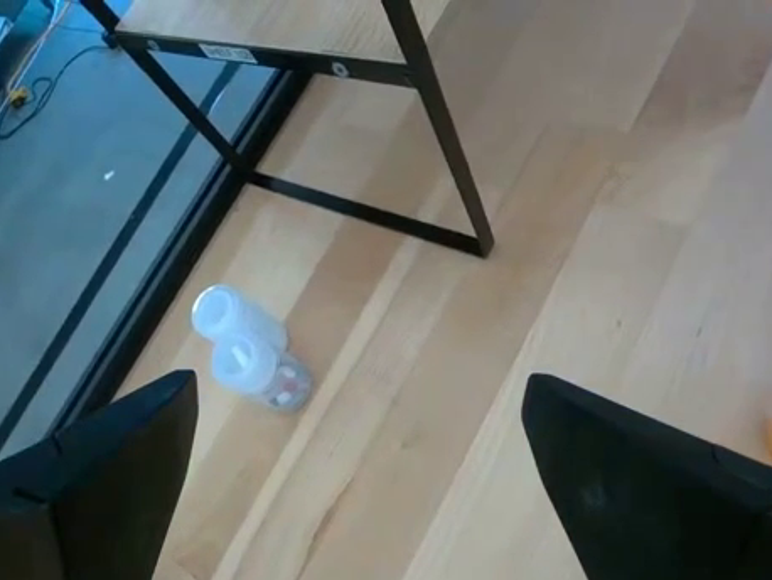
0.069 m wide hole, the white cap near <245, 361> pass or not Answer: yes
